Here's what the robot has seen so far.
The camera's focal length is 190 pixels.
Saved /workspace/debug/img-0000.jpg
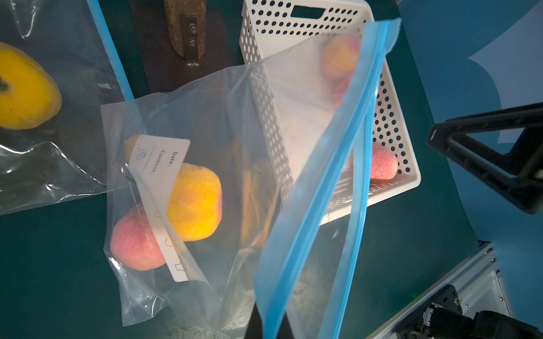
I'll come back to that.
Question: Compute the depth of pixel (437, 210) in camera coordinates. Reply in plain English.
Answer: From the viewpoint of this photo, pixel (437, 210) is 0.47m away.

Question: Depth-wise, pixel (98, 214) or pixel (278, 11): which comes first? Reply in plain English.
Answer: Between pixel (98, 214) and pixel (278, 11), the lens is nearest to pixel (98, 214).

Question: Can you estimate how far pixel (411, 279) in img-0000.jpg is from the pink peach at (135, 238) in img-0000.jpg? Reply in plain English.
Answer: The direct distance between the pink peach at (135, 238) in img-0000.jpg and pixel (411, 279) in img-0000.jpg works out to 0.52m.

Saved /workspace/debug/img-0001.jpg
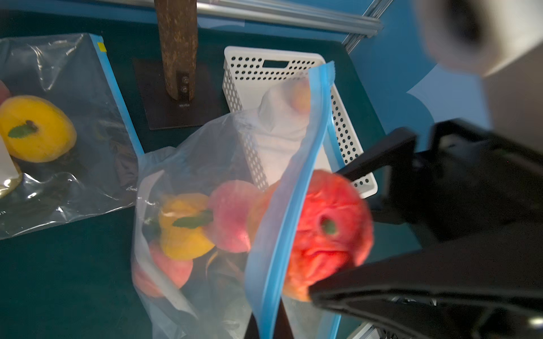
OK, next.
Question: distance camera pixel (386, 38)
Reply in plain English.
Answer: From the viewpoint of this photo, pixel (386, 38) is 0.56m away.

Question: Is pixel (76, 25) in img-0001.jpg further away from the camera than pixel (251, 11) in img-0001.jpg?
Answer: No

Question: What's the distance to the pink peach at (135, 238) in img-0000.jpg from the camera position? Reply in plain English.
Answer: Relative to the camera, the pink peach at (135, 238) in img-0000.jpg sits at a depth of 0.23m.

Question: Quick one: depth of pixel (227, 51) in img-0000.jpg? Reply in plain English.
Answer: Looking through the camera, pixel (227, 51) in img-0000.jpg is about 0.32m away.

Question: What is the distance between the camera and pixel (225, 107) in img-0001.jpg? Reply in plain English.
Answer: The camera is separated from pixel (225, 107) in img-0001.jpg by 0.40m.

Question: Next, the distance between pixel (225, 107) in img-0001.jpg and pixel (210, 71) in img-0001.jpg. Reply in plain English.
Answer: The segment joining pixel (225, 107) in img-0001.jpg and pixel (210, 71) in img-0001.jpg has a length of 0.08m.

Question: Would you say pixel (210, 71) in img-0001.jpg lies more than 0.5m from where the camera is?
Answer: No

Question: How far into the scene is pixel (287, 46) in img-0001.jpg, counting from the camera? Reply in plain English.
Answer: Pixel (287, 46) in img-0001.jpg has a depth from the camera of 0.53m.

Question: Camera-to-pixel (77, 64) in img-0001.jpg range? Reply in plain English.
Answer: The depth of pixel (77, 64) in img-0001.jpg is 0.30m.

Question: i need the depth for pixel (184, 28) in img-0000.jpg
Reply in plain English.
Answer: The depth at pixel (184, 28) in img-0000.jpg is 0.23m.

